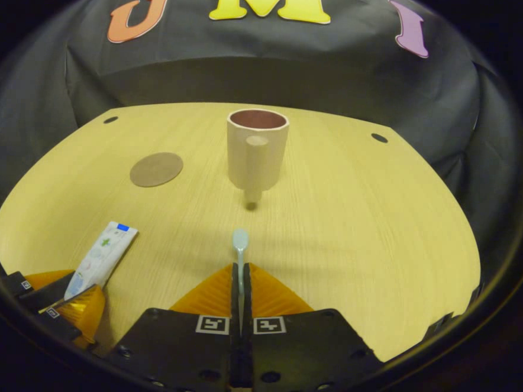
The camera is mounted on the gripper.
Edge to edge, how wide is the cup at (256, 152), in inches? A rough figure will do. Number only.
3

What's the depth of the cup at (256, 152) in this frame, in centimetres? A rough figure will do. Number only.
18

